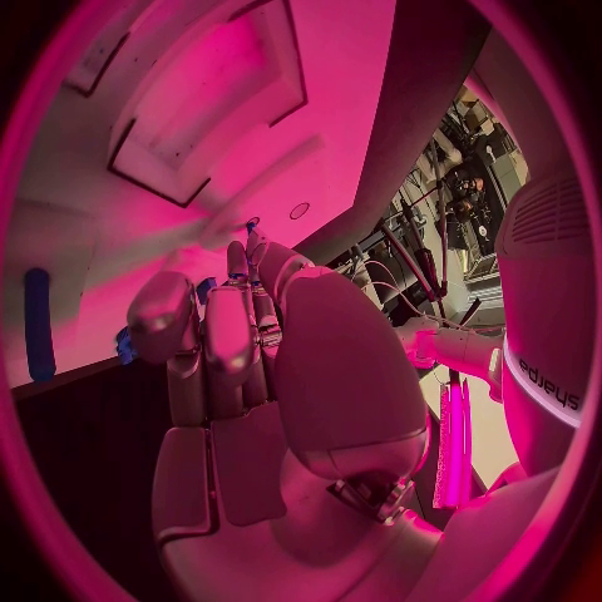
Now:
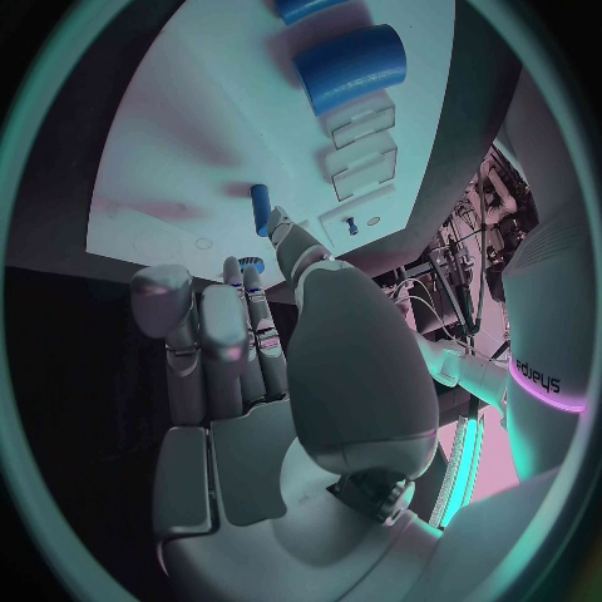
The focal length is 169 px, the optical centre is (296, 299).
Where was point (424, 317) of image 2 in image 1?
[384, 286]
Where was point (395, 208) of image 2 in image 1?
[334, 180]
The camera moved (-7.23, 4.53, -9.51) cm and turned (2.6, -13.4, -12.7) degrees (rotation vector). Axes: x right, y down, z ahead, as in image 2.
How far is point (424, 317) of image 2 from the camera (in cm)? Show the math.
Match in image 1: (384, 286)
Lens distortion: too large to triangulate
Estimated depth ≈ 127.0 cm
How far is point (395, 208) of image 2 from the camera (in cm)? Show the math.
Match in image 1: (334, 180)
Lens distortion: too large to triangulate
Estimated depth ≈ 23.8 cm
